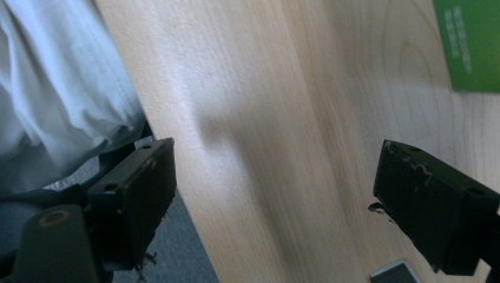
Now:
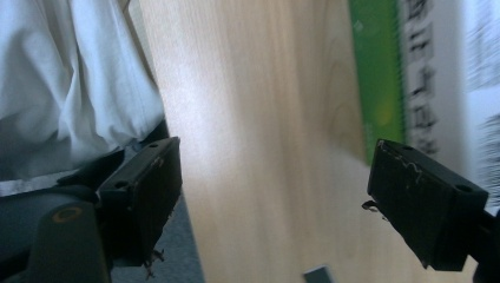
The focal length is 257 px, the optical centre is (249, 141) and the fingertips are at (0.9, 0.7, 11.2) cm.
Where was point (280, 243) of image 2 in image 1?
[327, 237]
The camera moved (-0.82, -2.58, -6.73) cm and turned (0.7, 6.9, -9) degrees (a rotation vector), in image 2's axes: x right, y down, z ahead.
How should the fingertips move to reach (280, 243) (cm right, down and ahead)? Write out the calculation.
Match in image 1: (327, 237)
Lens distortion: small
With the camera's turn undone = (327, 237) rotated by (-0.7, -6.9, 9) degrees = (279, 247)
Shift in y = 247 - 243 = 4 px, too small to triangulate
Estimated depth ≈ 21.0 cm
Right of the camera = (x - centre x) × depth / focal length = (280 - 249) × 21.0 / 257 = 2.5 cm
Down from the camera = (y - centre y) × depth / focal length = (243 - 141) × 21.0 / 257 = 8.3 cm
From the fingertips = (right, down, depth) - fingertips = (2.5, 8.3, 21.0) - (0.9, 0.7, 11.2) = (1.6, 7.6, 9.8) cm
Between the fingers? no
